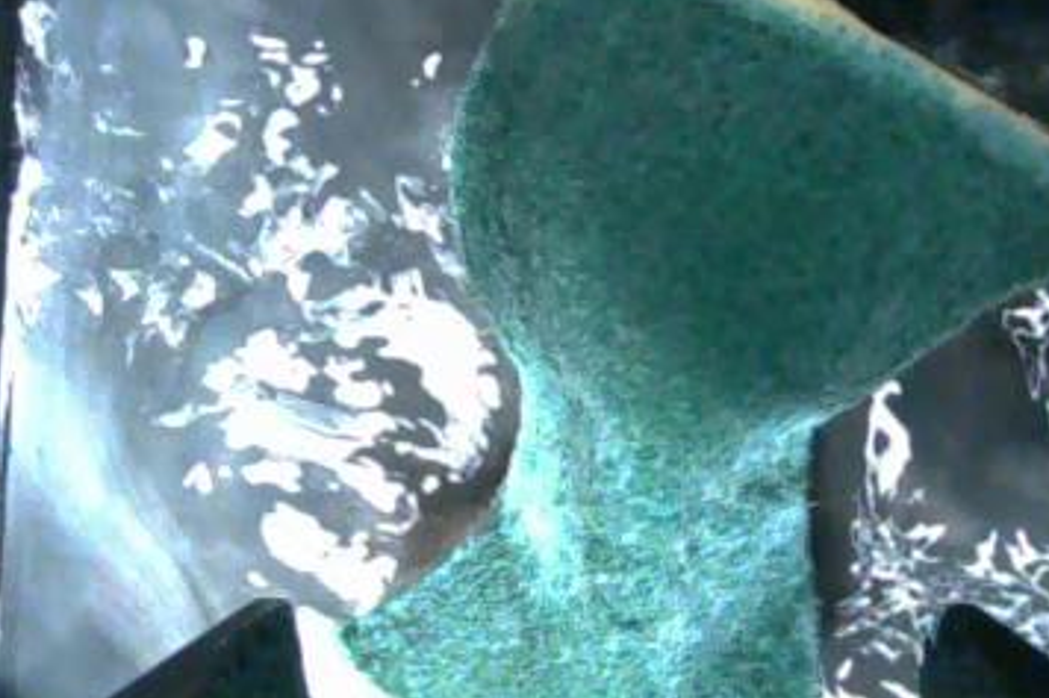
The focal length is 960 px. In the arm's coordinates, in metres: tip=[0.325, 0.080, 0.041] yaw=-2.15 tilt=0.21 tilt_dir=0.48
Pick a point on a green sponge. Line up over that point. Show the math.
Green sponge: pixel (755, 204)
Going straight down, the gripper lands at: (634, 546)
Error right in the picture ≈ 0.011 m
Error up in the picture ≈ 0.042 m
Picture right, in the arm's axes = (cos(yaw), sin(yaw)) = (cos(-2.15), sin(-2.15)) = (-0.547, -0.837)
Picture up, in the arm's axes = (-sin(yaw), cos(yaw)) = (0.837, -0.547)
Move = error right × picture right + error up × picture up = 0.011 × (-0.547, -0.837) + 0.042 × (0.837, -0.547) = (0.029, -0.032) m
Goal = tip + move = (0.325, 0.080) + (0.029, -0.032) = (0.354, 0.048) m
Distance to move = √(0.029² + (-0.032)²) = 0.043 m
Lined up to begin with (within 0.02 m)? 0.043 ≥ 0.02, so no
